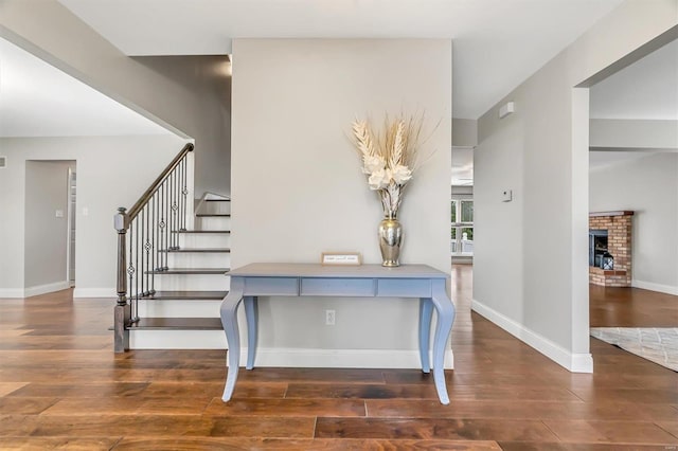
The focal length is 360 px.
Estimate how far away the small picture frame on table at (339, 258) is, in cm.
257.8
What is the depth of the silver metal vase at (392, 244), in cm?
247.1
